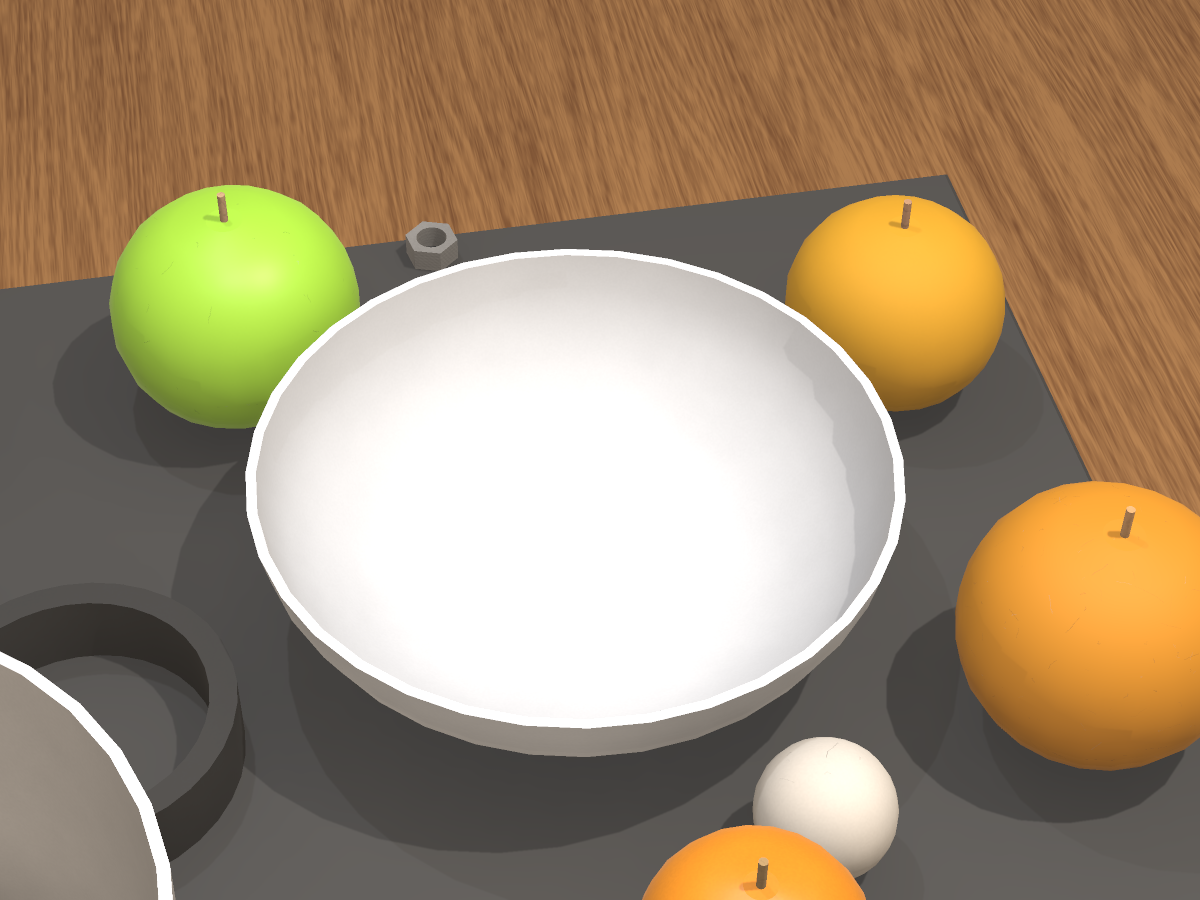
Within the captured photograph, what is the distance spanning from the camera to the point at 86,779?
22.29 inches

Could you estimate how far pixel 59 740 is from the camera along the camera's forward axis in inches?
22.22

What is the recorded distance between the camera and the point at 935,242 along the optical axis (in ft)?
2.447

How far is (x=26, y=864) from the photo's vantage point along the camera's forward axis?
2.041 ft

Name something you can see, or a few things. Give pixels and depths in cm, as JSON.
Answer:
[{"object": "bowl", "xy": [575, 499], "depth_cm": 75.0}, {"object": "ball", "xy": [831, 800], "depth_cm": 62.9}]

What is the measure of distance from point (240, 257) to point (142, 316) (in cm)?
3.6

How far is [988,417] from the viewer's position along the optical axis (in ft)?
2.570

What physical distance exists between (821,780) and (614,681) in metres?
0.089

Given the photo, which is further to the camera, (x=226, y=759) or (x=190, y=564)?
(x=190, y=564)

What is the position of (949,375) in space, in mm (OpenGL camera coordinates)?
(111, 24, -752)

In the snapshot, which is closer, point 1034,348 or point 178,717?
point 178,717

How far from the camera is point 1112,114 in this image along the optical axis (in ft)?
6.685

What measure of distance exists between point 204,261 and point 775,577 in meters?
0.200

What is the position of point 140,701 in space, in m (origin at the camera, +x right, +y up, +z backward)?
(-0.135, -0.074, -0.697)

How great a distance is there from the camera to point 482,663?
703 mm

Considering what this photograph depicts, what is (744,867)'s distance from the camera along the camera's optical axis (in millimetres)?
591

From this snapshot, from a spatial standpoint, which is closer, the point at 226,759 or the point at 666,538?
the point at 226,759

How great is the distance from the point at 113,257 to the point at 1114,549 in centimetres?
137.1
